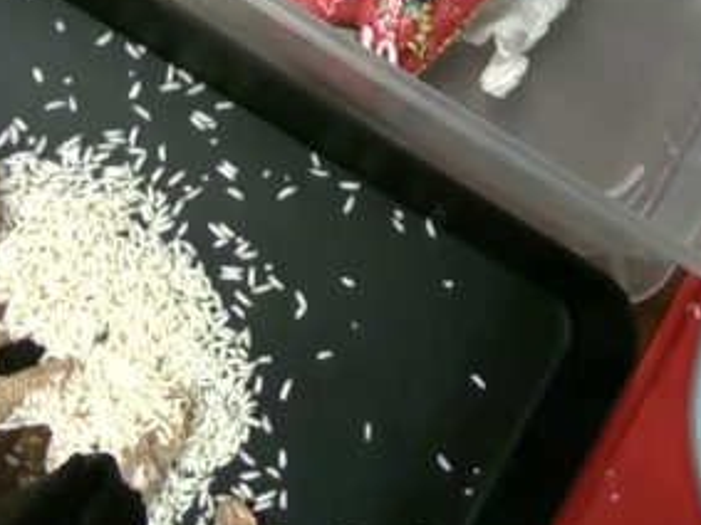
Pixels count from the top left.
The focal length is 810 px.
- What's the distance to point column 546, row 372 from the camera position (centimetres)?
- about 29.1 centimetres
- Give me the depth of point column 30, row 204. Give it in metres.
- about 0.279 metres
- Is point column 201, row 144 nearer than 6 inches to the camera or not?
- no
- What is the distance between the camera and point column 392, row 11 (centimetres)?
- about 25.9 centimetres
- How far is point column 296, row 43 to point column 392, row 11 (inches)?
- about 2.0 inches
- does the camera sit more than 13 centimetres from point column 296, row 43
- yes
